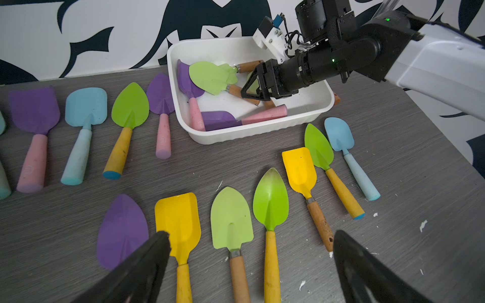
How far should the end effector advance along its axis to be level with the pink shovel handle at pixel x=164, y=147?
8.6 inches
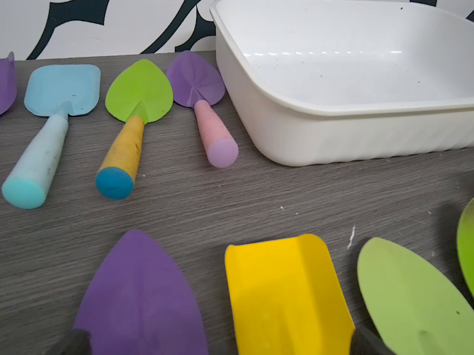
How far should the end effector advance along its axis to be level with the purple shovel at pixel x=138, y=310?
1.7 inches
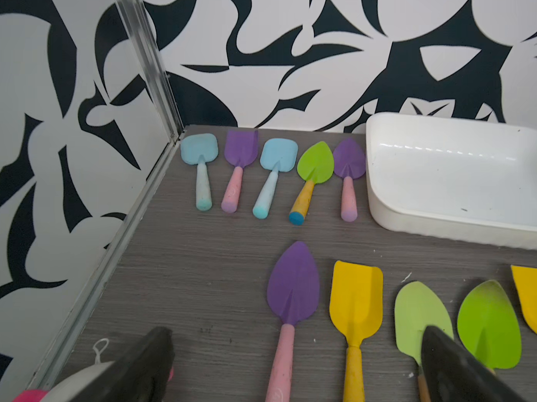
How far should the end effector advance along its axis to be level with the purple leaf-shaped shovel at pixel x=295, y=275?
8.4 inches
